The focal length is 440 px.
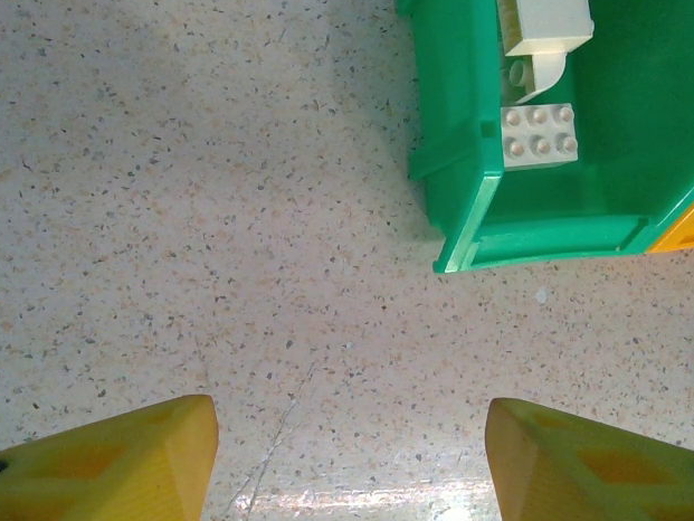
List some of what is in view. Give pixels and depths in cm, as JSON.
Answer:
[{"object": "white bricks", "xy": [536, 136], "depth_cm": 23.2}]

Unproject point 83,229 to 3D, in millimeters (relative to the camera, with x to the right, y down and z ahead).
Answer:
(-126, -15, 205)

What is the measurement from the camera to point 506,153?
228 millimetres

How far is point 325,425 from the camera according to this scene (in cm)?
22.9

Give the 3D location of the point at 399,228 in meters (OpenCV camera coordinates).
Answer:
(0.029, -0.017, 0.239)

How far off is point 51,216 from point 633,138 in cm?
29.5

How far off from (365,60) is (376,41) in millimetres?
13

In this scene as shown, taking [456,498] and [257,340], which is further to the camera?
[456,498]

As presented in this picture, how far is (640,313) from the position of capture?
273 mm

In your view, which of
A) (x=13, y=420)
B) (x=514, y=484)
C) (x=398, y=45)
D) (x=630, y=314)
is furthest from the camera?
(x=630, y=314)

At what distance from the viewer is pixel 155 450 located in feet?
0.218

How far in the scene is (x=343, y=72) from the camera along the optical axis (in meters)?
0.233

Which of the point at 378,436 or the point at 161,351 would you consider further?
the point at 378,436

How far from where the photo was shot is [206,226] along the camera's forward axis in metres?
0.217

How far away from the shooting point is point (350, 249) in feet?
0.764

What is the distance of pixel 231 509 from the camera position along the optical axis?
8.58 inches

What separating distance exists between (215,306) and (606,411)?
0.242 m

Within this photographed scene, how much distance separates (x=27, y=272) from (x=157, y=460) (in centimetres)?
18.0
